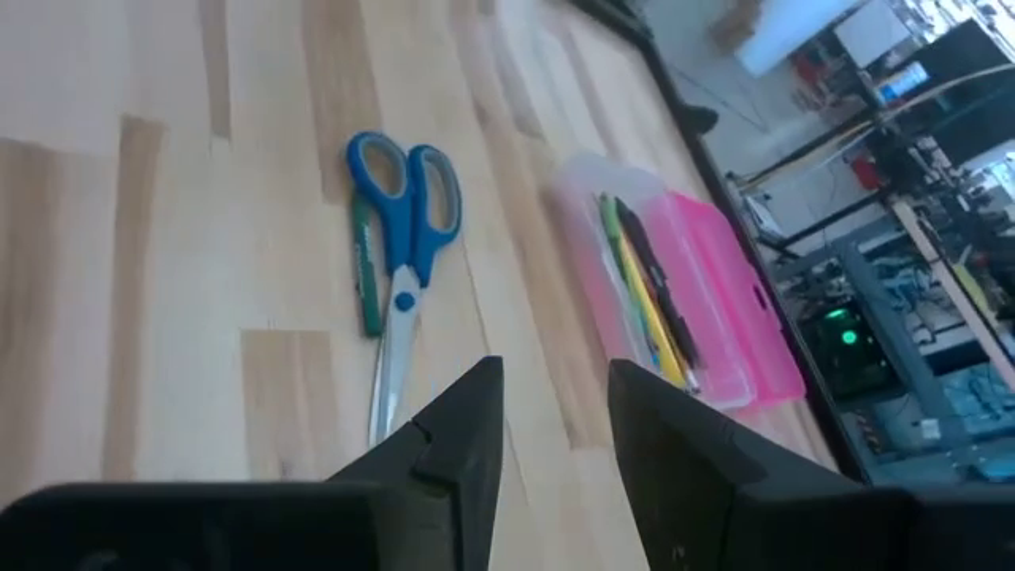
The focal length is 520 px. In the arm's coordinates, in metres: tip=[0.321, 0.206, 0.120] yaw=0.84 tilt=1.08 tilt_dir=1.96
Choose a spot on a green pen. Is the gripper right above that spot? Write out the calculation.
Green pen: pixel (360, 206)
Spot straight below the gripper: (305, 483)
Error right in the picture: about 0.001 m
Error up in the picture: about 0.146 m
Picture right, in the arm's axes = (cos(yaw), sin(yaw)) = (cos(0.84), sin(0.84)) = (0.667, 0.745)
Picture up, in the arm's axes = (-sin(yaw), cos(yaw)) = (-0.745, 0.667)
Move = error right * picture right + error up * picture up = 0.001 * (0.667, 0.745) + 0.146 * (-0.745, 0.667) = (-0.108, 0.098) m
Target = tip + move = (0.321, 0.206) + (-0.108, 0.098) = (0.213, 0.304) m
Length of the move = sqrt((-0.108)^2 + 0.098^2) = 0.146 m
Lined up (within 0.02 m)? 0.146 >= 0.02, so no
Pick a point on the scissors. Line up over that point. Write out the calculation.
Scissors: pixel (414, 238)
Spot straight below the gripper: (305, 483)
Error right in the picture: about 0.031 m
Error up in the picture: about 0.136 m
Picture right, in the arm's axes = (cos(yaw), sin(yaw)) = (cos(0.84), sin(0.84)) = (0.667, 0.745)
Picture up, in the arm's axes = (-sin(yaw), cos(yaw)) = (-0.745, 0.667)
Move = error right * picture right + error up * picture up = 0.031 * (0.667, 0.745) + 0.136 * (-0.745, 0.667) = (-0.081, 0.114) m
Target = tip + move = (0.321, 0.206) + (-0.081, 0.114) = (0.240, 0.320) m
Length of the move = sqrt((-0.081)^2 + 0.114^2) = 0.140 m
Lined up already (within 0.02 m)? 0.140 >= 0.02, so no
